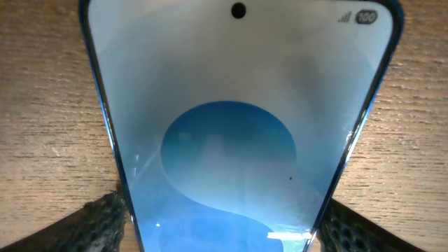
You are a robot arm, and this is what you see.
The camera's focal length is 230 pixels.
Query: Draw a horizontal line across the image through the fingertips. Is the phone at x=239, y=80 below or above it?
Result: above
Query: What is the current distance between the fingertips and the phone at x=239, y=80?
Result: ~56 mm
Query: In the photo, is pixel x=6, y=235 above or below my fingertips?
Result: below
